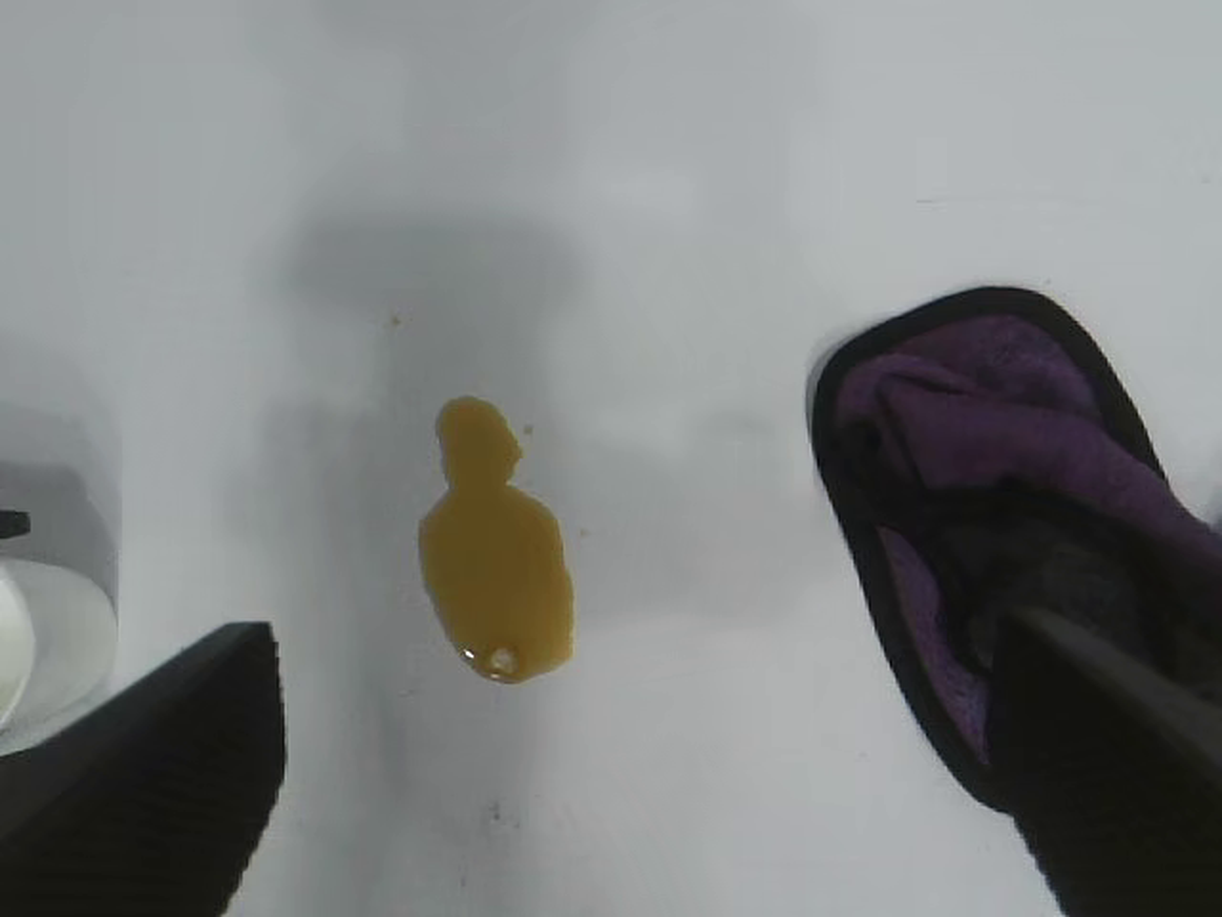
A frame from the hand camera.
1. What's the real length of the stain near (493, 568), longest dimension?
8.7 centimeters.
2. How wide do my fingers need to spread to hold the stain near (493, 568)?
4.4 centimeters.
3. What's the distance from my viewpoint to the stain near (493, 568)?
29.0 centimeters.
